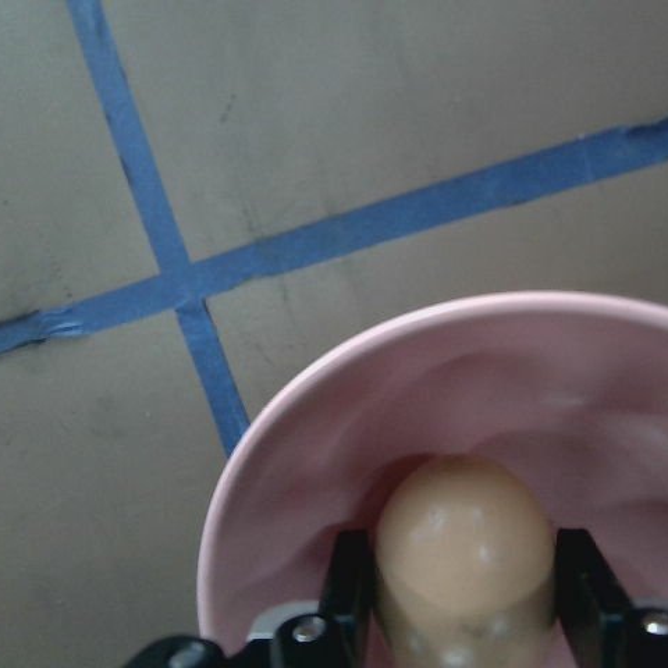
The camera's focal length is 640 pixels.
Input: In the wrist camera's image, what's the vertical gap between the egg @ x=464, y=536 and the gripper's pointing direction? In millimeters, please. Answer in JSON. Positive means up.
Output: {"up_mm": 19}
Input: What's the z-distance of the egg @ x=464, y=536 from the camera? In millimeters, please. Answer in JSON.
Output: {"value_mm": 134}
